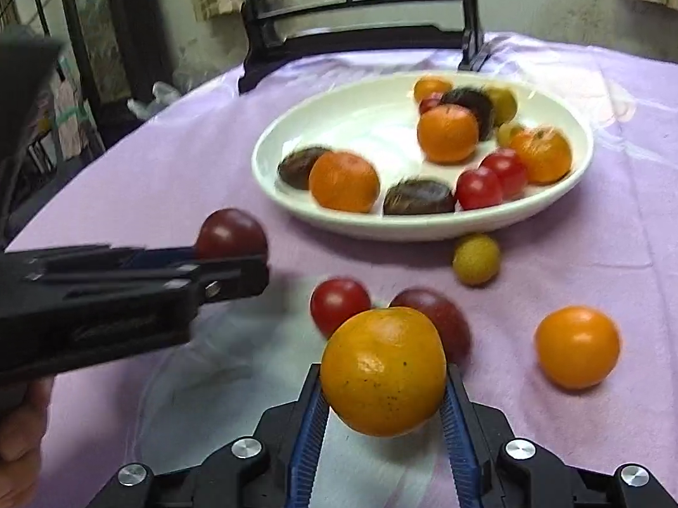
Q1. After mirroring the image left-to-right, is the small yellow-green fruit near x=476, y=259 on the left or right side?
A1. Left

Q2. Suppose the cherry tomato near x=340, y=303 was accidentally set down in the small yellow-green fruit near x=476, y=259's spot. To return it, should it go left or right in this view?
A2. Left

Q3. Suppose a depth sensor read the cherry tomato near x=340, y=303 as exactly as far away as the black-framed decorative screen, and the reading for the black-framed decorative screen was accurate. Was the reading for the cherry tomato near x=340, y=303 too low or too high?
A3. Too high

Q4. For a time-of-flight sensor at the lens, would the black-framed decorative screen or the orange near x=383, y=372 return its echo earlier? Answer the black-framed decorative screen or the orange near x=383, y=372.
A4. The orange

